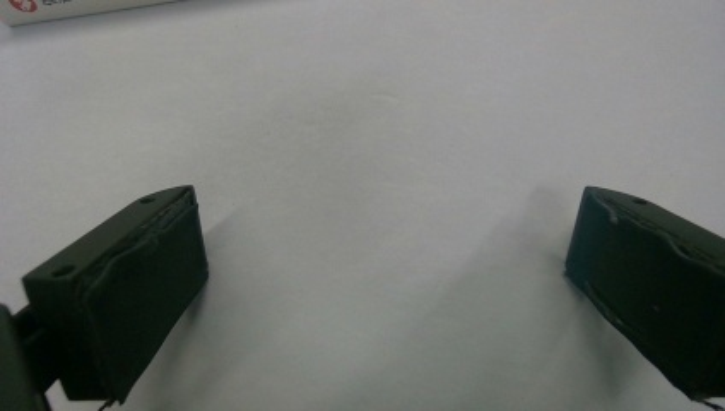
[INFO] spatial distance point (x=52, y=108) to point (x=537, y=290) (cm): 15.2
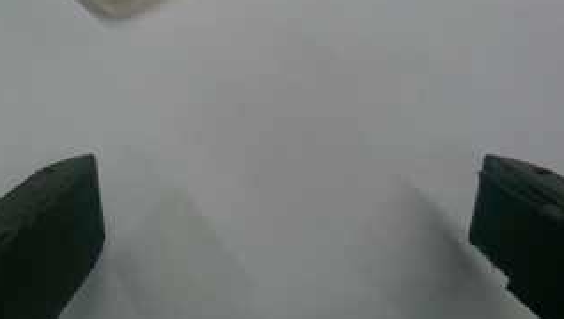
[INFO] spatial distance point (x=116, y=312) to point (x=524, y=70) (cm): 14.7
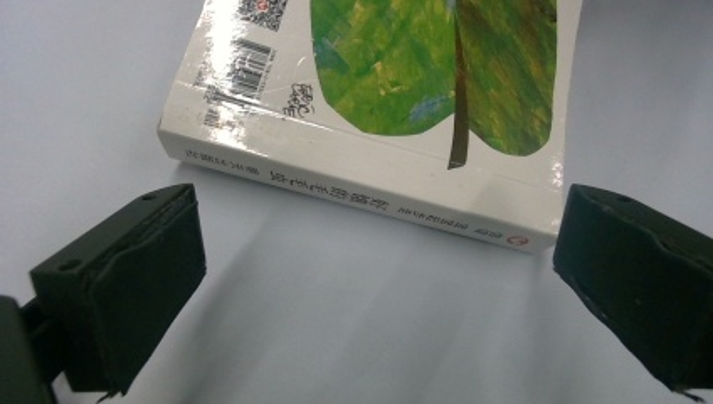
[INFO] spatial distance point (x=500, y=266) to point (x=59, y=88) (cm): 17.3
